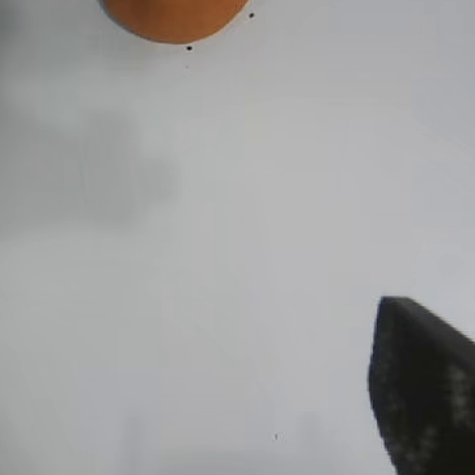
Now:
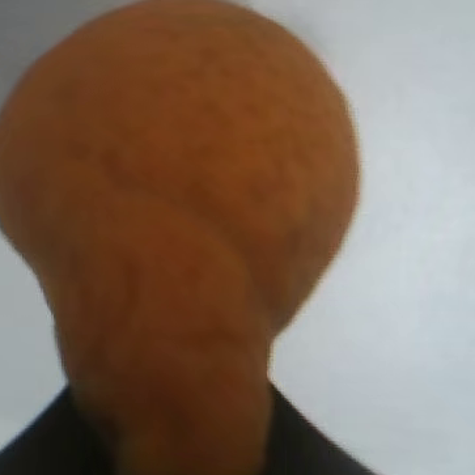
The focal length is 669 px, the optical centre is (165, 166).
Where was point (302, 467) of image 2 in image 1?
on the gripper
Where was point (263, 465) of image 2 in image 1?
on the gripper
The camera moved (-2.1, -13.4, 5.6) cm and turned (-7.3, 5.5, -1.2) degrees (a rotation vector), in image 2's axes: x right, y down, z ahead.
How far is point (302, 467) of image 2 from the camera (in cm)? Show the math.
Same point in image 1: it moves with the camera, so can't triangulate
Depth ~ 6.9 cm
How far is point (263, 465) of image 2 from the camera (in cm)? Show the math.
Same point in image 1: it moves with the camera, so can't triangulate
Depth ~ 6.9 cm
